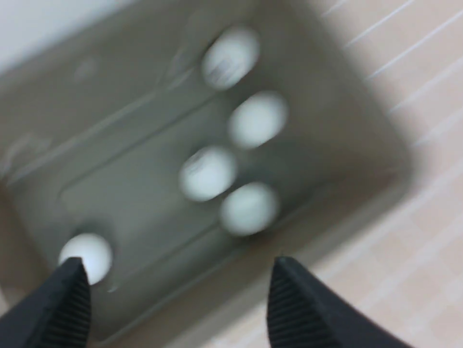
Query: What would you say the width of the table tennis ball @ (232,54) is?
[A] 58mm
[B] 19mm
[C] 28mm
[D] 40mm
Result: D
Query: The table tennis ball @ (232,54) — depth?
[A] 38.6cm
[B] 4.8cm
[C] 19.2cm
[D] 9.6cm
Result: A
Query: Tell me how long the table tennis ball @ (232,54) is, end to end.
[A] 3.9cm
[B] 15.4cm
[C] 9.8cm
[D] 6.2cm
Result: D
